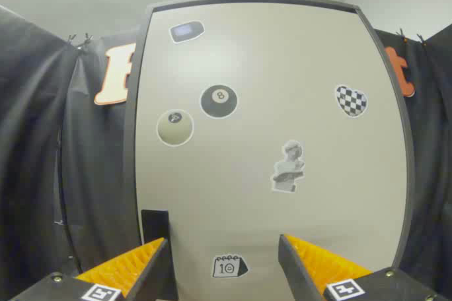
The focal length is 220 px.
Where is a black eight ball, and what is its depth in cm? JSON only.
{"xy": [219, 101], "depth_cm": 23.5}
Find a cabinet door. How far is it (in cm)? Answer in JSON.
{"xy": [327, 226], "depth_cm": 20.6}
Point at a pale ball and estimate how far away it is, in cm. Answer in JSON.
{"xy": [175, 127], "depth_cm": 23.4}
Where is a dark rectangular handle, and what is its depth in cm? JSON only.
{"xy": [156, 228], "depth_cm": 21.3}
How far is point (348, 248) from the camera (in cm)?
19.9
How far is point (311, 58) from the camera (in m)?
0.237
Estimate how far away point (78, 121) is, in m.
0.700
